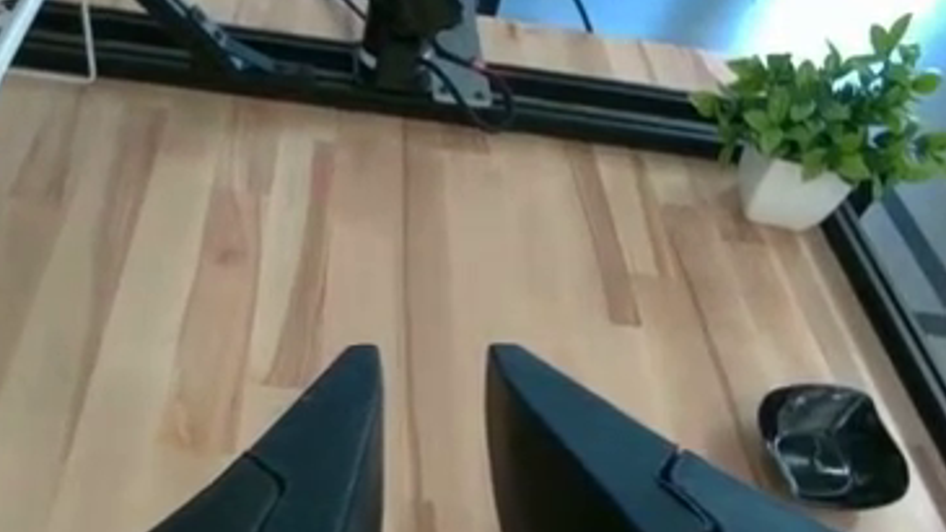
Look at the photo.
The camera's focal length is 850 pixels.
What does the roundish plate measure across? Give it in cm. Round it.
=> Just about 8 centimeters.
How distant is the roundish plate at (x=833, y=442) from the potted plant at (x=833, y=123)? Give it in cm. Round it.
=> Best guess: 22 centimeters.
